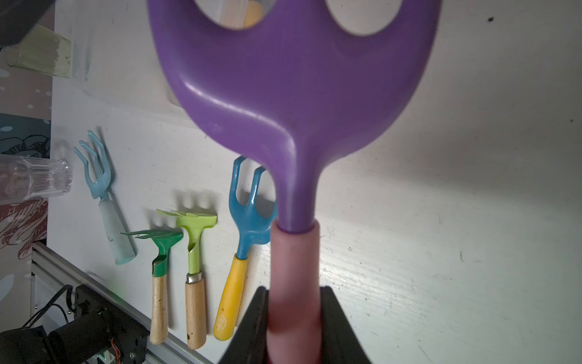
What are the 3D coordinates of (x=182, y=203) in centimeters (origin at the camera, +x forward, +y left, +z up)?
(28.9, 15.3, -3.1)

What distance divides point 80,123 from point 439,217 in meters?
0.57

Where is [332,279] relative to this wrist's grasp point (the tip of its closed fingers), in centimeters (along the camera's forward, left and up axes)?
(11.8, -4.4, -4.5)

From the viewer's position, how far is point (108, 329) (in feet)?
1.12

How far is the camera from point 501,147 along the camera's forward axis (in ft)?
0.52

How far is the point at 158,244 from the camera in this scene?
29.7cm

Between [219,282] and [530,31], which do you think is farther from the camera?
[219,282]

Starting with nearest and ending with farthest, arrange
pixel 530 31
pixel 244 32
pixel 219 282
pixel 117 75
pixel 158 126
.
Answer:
1. pixel 244 32
2. pixel 530 31
3. pixel 219 282
4. pixel 158 126
5. pixel 117 75

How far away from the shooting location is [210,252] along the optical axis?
27.4 cm

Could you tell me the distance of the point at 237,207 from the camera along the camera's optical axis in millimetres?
232

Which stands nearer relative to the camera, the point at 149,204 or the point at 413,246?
the point at 413,246

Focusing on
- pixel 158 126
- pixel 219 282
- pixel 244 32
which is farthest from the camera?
pixel 158 126

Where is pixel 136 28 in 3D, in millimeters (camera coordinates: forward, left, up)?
(311, 236, 216)

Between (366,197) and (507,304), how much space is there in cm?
13.0

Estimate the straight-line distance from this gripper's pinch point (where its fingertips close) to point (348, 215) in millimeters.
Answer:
125

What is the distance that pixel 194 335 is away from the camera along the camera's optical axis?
261 millimetres

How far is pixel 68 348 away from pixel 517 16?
0.62m

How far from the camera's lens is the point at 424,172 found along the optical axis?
0.587 ft

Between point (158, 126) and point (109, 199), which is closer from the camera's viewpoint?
point (158, 126)

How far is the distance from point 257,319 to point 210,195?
0.22m

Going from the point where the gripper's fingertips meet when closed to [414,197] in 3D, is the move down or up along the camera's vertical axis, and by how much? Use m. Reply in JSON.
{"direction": "up", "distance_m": 0.037}

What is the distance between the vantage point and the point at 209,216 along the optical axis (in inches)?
10.37

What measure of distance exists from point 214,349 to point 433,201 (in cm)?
32.0

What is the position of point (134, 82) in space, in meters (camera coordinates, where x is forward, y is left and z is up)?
(0.317, 0.243, 0.142)

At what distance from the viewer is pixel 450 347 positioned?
6.94 inches

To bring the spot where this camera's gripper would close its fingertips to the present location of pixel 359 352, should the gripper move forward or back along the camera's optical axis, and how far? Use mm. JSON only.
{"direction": "back", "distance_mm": 34}

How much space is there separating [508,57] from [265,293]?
233mm
